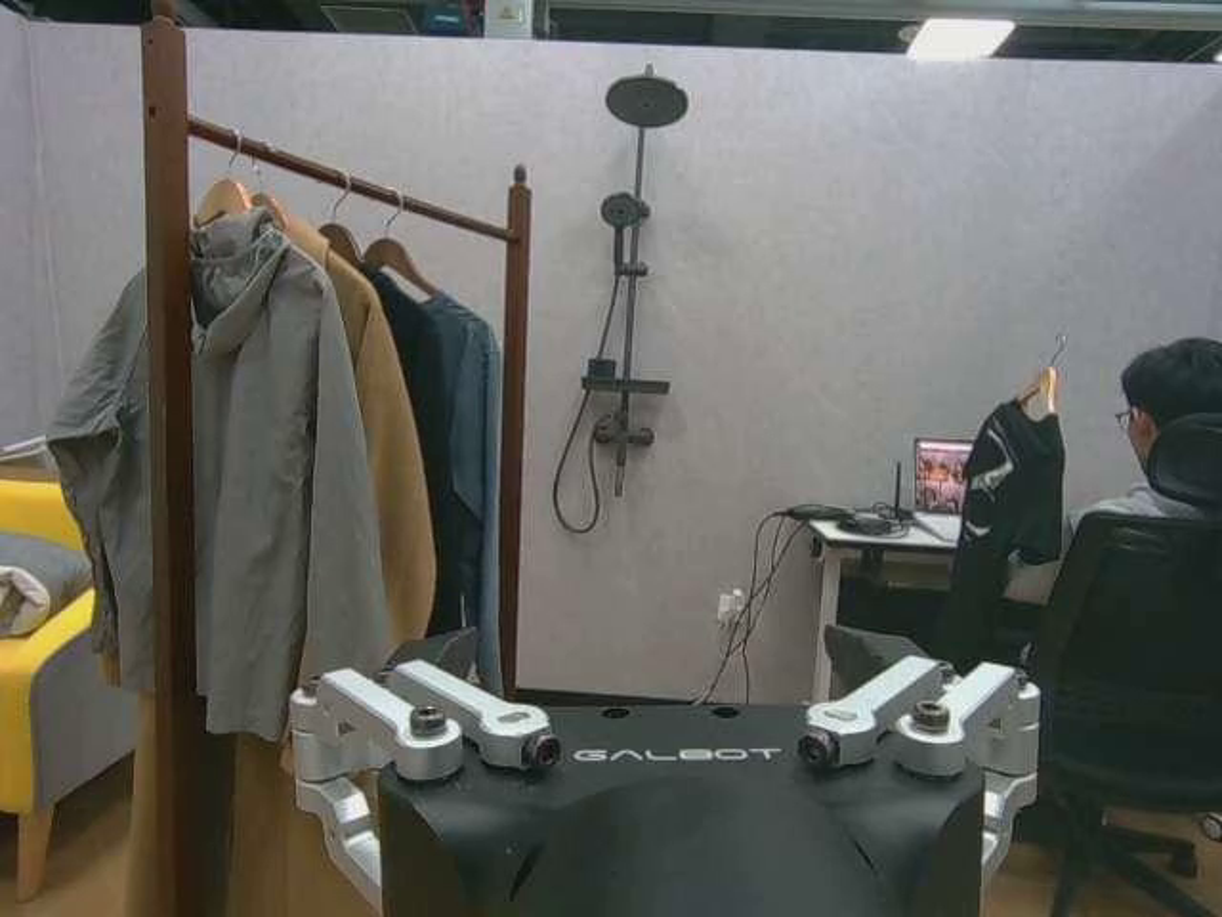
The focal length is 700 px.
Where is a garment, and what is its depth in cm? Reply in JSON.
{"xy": [1016, 463], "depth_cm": 131.6}
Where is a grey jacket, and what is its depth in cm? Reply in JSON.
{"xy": [291, 597], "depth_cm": 84.4}
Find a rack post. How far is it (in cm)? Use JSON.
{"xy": [163, 46], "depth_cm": 72.2}
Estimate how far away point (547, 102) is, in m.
2.086
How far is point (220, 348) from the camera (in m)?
0.836
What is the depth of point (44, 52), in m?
2.023
